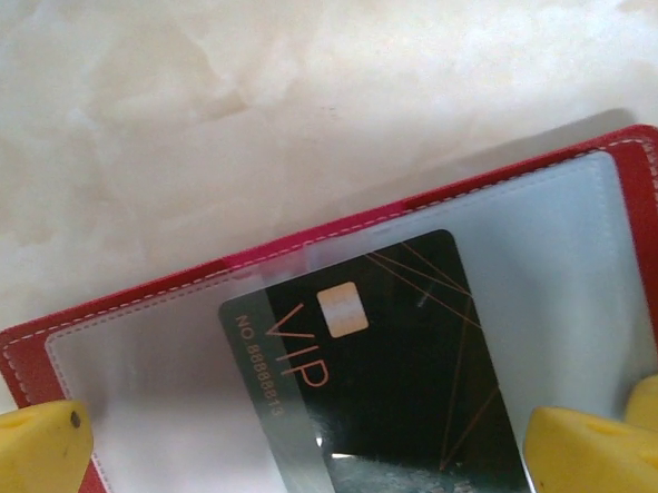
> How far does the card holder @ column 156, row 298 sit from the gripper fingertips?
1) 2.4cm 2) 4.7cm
2
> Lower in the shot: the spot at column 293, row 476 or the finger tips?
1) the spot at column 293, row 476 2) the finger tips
1
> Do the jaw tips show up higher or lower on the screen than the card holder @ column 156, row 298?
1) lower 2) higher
1
